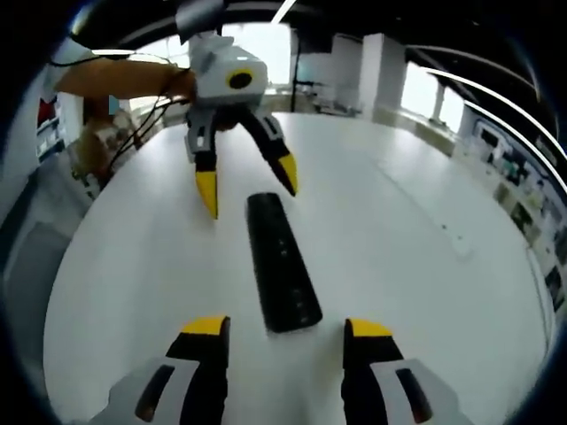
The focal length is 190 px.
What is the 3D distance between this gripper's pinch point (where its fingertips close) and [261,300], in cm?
3.1

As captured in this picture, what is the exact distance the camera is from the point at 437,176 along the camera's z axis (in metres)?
0.36

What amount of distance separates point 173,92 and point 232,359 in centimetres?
31.0

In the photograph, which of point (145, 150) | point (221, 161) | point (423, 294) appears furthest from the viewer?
point (145, 150)

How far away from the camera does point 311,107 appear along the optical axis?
1.97 m

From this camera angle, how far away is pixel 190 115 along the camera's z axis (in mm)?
165

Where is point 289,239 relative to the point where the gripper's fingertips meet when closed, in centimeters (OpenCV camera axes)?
(-0.7, -4.4, 4.5)

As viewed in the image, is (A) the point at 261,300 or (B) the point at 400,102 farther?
(B) the point at 400,102

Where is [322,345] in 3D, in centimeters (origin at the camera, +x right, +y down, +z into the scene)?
(2.8, 8.7, 11.6)

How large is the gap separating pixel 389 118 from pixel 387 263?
3471mm

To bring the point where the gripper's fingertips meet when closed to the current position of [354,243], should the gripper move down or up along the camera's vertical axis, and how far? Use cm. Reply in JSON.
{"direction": "up", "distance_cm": 3.9}

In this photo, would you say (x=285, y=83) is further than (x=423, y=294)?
Yes

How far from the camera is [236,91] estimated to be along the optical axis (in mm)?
154

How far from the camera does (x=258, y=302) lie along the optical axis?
0.14 meters

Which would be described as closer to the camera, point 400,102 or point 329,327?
point 329,327

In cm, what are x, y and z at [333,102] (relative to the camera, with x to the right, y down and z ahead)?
(79.5, -202.1, 246.7)

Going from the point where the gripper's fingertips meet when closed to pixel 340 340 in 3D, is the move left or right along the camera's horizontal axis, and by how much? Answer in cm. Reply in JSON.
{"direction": "right", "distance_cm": 3.1}

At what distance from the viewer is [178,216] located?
206 millimetres

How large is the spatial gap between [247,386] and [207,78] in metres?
0.27

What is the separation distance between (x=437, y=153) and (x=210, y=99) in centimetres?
85.9

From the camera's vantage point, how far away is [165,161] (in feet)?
1.06

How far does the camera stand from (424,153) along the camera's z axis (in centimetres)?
49.9

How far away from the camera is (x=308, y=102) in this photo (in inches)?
73.21

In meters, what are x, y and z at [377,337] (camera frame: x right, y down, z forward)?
(0.046, 0.054, 0.072)

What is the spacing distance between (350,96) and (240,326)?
3412 millimetres

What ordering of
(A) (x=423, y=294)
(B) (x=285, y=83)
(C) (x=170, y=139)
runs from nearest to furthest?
(A) (x=423, y=294)
(C) (x=170, y=139)
(B) (x=285, y=83)

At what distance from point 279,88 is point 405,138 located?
7.032 feet
